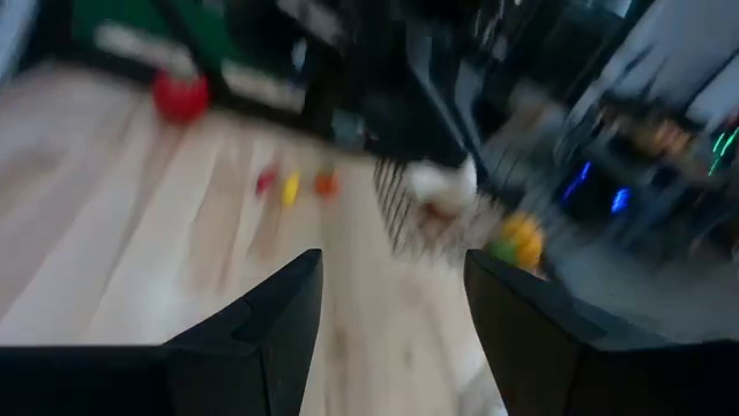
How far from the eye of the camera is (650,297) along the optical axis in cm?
267.2

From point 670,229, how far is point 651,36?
5.792ft

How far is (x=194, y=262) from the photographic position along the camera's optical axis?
334 mm

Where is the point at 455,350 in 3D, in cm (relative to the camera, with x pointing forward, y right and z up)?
(37.9, 8.9, -14.6)

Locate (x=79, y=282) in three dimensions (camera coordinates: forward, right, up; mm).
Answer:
(278, -217, -57)

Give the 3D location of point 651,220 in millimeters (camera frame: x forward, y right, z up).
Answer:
(3022, 2314, -107)

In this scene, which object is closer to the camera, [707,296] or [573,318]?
[573,318]

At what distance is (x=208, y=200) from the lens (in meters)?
0.40

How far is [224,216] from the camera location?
1.293 feet

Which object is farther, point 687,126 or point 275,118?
point 687,126

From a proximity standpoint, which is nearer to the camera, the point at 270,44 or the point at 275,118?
the point at 270,44

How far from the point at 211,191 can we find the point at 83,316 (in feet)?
0.60

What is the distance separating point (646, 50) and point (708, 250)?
6.462 ft

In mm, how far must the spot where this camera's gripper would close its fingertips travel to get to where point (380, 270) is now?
324

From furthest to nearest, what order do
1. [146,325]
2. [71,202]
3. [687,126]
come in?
[687,126]
[71,202]
[146,325]

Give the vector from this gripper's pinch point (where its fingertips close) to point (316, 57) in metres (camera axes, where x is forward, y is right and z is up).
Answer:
(0.089, -0.038, 0.098)

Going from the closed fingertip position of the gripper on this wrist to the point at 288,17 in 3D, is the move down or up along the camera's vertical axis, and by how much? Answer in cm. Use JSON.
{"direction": "up", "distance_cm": 10.6}

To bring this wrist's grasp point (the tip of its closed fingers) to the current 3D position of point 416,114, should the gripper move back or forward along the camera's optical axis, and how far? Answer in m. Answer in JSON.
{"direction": "forward", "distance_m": 0.067}

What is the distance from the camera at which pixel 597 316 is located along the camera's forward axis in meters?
0.07

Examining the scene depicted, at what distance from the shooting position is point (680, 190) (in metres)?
2.95

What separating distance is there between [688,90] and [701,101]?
0.14 m

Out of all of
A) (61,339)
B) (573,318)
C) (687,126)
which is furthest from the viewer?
(687,126)

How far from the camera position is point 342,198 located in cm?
51.1

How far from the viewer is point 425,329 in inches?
15.16

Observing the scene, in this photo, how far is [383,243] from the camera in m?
0.47

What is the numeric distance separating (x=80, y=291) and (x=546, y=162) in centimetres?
378.0

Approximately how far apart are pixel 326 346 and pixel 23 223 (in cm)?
26.3
